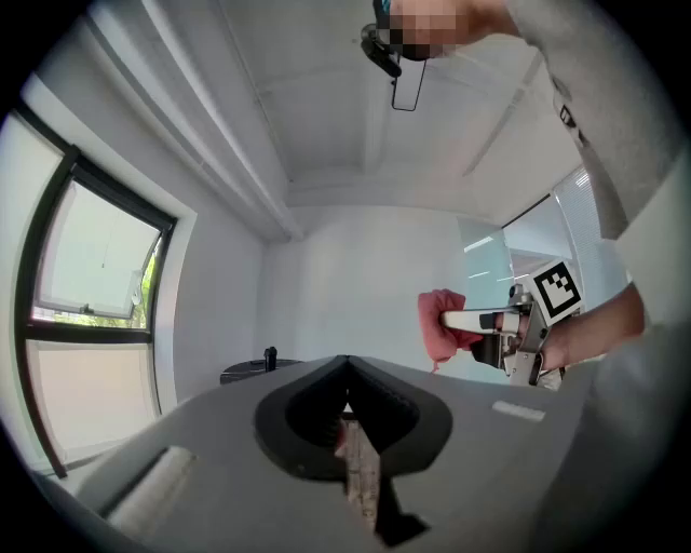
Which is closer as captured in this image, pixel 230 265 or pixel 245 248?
pixel 230 265

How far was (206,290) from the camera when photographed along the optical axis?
3.432ft

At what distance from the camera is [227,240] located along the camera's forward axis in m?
1.250

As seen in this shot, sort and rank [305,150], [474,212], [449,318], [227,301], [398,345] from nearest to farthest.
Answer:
1. [449,318]
2. [227,301]
3. [398,345]
4. [474,212]
5. [305,150]

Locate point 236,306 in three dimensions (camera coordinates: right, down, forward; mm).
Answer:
(-1069, 309, 1435)

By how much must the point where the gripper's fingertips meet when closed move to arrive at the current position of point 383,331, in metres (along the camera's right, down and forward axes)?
(0.377, 0.495, 1.414)

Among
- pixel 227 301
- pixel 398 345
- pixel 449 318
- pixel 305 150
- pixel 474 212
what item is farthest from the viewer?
pixel 305 150

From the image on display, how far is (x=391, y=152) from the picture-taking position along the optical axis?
5.836 ft

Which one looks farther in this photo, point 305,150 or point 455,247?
point 305,150

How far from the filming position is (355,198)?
1882 millimetres

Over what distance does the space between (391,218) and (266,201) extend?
1306 millimetres

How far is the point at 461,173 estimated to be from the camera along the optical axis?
1.813 meters

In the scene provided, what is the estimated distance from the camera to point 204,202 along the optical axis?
3.050 ft

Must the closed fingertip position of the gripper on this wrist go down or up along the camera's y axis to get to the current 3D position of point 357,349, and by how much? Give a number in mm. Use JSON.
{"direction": "down", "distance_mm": 678}

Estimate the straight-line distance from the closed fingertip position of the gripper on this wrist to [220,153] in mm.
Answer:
1266

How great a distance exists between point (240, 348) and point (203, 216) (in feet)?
4.232

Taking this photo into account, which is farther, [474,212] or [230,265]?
[474,212]

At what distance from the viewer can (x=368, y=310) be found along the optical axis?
1579mm

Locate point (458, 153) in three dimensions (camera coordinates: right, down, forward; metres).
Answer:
(1.511, -1.615, 1.602)

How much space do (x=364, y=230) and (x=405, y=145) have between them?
4.128ft

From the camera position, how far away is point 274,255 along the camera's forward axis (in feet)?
6.048

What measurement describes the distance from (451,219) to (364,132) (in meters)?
1.498

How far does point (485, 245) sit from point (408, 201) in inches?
41.21

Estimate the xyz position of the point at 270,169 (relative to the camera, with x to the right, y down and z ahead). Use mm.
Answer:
(-839, -1206, 1562)

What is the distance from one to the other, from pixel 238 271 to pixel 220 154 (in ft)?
3.429

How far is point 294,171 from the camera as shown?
217.2 centimetres

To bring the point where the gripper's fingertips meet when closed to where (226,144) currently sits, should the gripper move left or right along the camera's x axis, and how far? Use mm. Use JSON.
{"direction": "left", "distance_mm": 709}
